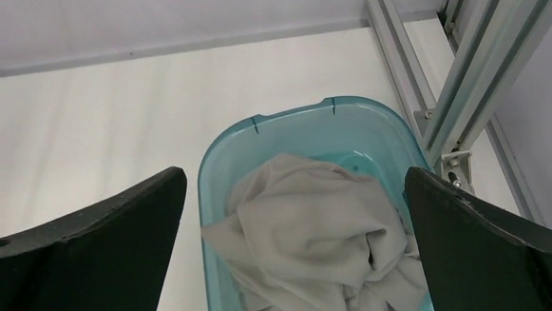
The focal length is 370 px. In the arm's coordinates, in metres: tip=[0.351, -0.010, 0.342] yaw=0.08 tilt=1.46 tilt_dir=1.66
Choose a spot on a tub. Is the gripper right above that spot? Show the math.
Tub: at (211, 176)
Spot straight below the gripper: (319, 283)
Error right in the image ≈ -0.121 m
Error up in the image ≈ 0.117 m
Image right, in the arm's axes = (cos(yaw), sin(yaw)) = (cos(0.08), sin(0.08)) = (0.997, 0.080)
Image up, in the arm's axes = (-sin(yaw), cos(yaw)) = (-0.080, 0.997)
Move = error right * image right + error up * image up = -0.121 * (0.997, 0.080) + 0.117 * (-0.080, 0.997) = (-0.130, 0.107) m
New position = tip + move = (0.351, -0.010) + (-0.130, 0.107) = (0.221, 0.097) m
Length of the move = sqrt((-0.130)^2 + 0.107^2) = 0.168 m
Lined up (within 0.02 m)? 0.168 >= 0.02, so no
